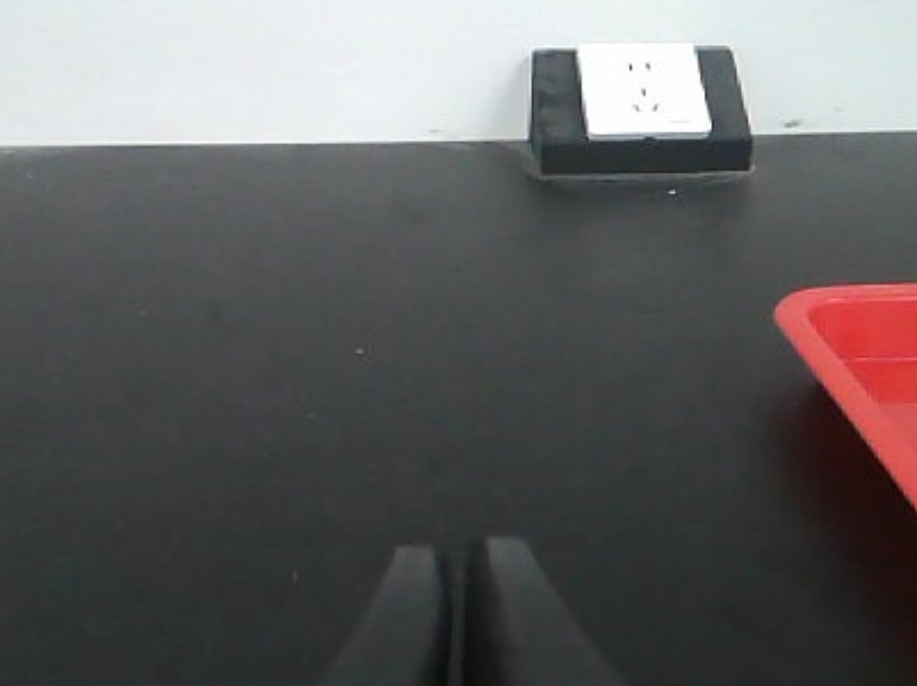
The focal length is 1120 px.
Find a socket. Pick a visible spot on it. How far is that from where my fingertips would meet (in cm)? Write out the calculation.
Where the fingertips would meet: at (462, 620), depth ≈ 12.0 cm
Socket: at (644, 92), depth ≈ 79.0 cm
Ahead = object depth − fingertip depth = 79.0 − 12.0 = 67.0 cm
Right of the fingertips ≈ 12.8 cm
Down from the fingertips ≈ -20.3 cm
Distance = √(ahead² + right² + down²) = √(67.0² + 12.8² + (-20.3)²) = 71.2 cm
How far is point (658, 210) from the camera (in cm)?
71.5
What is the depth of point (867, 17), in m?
0.834
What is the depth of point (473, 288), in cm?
60.7
